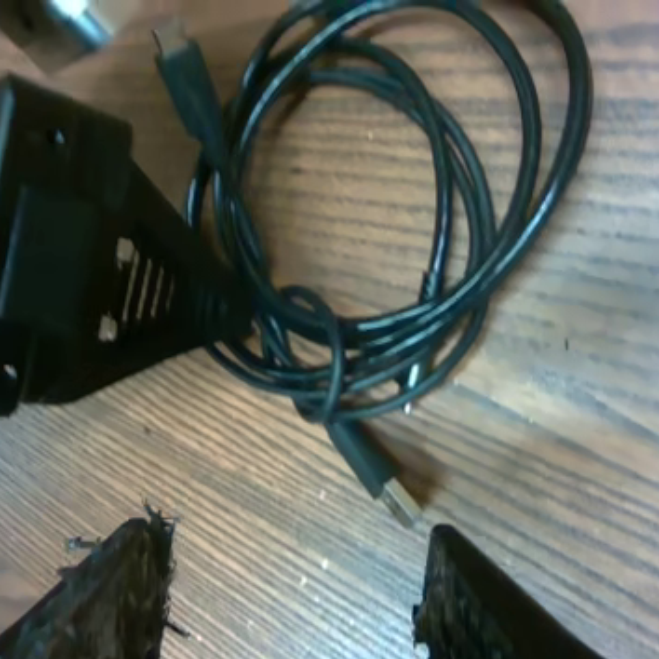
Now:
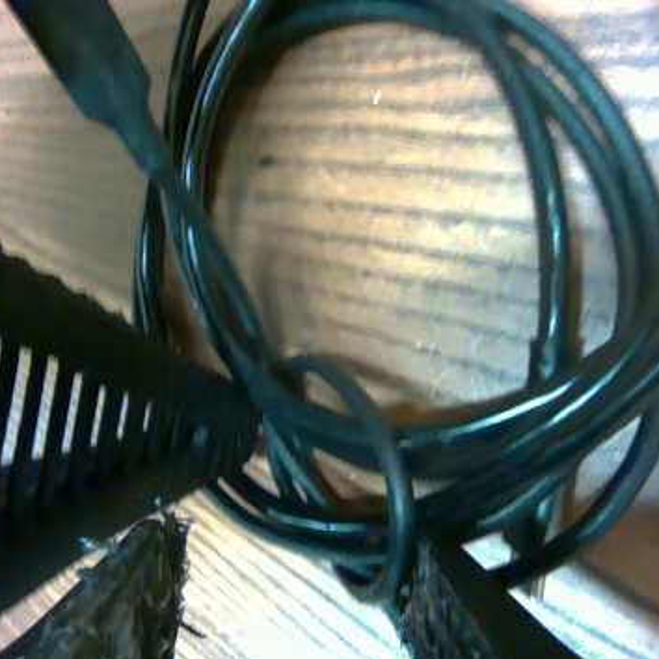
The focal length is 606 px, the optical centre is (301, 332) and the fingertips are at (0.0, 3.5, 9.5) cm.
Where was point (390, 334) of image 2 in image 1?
[371, 276]
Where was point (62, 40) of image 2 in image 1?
[183, 92]
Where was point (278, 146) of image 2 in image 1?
[305, 161]
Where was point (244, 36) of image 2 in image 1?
[285, 90]
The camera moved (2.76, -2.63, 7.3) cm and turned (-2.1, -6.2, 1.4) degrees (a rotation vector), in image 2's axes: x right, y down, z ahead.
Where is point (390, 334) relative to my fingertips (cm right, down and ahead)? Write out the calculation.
Match in image 1: (371, 276)
Lens distortion: small
With the camera's turn undone = (371, 276) rotated by (2.1, 6.2, -1.4) degrees = (437, 250)
Disparity in y = 250 − 334 = -84 px
Pixels from centre = 250 − 332 = -82 px
Depth = (focal length × move down − pixels from centre × move ahead) ÷ disparity = (606 × (-2.63) − (-82) × 7.3) ÷ (-84) = (-1593.78 − (-598.6)) ÷ (-84) = -995.18 ÷ (-84) = 11.8 cm
Right of the camera = (x − centre x) × depth ÷ focal length = (390 − 301) × 11.8 ÷ 606 = 1.7 cm
Down from the camera = (y − centre y) × depth ÷ focal length = (334 − 332) × 11.8 ÷ 606 = 0.0 cm
Offset = (right, down, depth) − fingertips = (1.7, 0.0, 11.8) − (0.0, 3.5, 9.5) = (1.7, -3.5, 2.3) cm
If I closed now, would that point be between the fingertips? no
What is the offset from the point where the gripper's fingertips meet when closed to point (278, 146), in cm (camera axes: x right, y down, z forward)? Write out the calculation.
Match in image 1: (305, 161)
Lens distortion: small
With the camera's turn undone = (305, 161) rotated by (2.1, 6.2, -1.4) degrees = (367, 135)
Disparity in x = 367 − 278 = 89 px
Pixels from centre = 367 − 301 = 66 px
Depth = (focal length × move right − pixels from centre × move ahead) ÷ disparity = (606 × 2.76 − 66 × 7.3) ÷ 89 = (1672.56 − 481.8) ÷ 89 = 1190.76 ÷ 89 = 13.4 cm
Right of the camera = (x − centre x) × depth ÷ focal length = (278 − 301) × 13.4 ÷ 606 = -0.5 cm
Down from the camera = (y − centre y) × depth ÷ focal length = (146 − 332) × 13.4 ÷ 606 = -4.1 cm
Offset = (right, down, depth) − fingertips = (-0.5, -4.1, 13.4) − (0.0, 3.5, 9.5) = (-0.5, -7.6, 3.9) cm
If I closed now, would that point be between the fingertips? no
